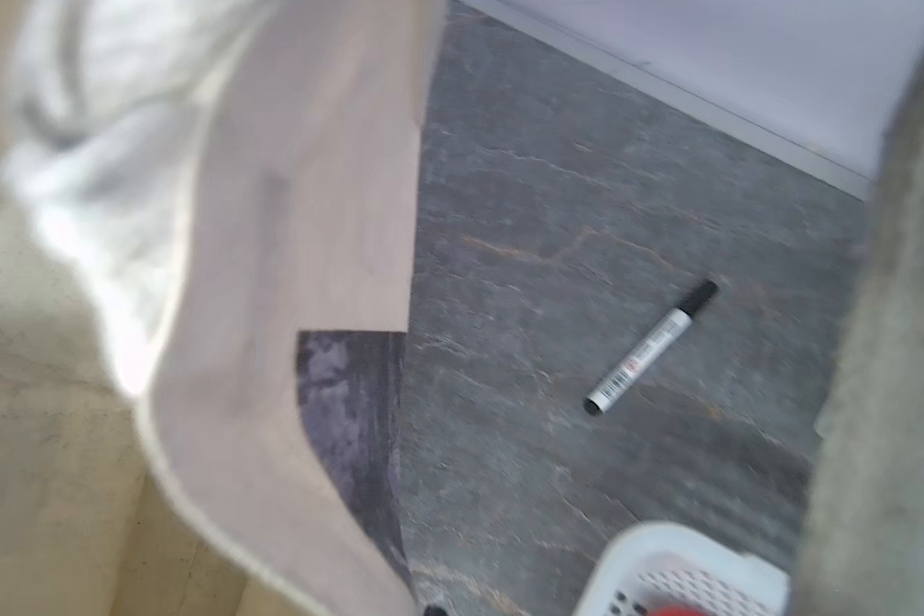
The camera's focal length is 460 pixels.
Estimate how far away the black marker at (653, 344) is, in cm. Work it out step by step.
Actual size ≈ 14.0 cm
Endpoints: (587, 412), (714, 283)
Size in pixels = √((714 - 587)² + (412 - 283)²) = 181 px
Distance from the camera = focal length · actual size / size in pixels = 460 · 14.0 / 181 = 35.6 cm
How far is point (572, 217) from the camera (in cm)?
38.9
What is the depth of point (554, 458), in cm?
35.3
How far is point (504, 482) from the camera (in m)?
0.353
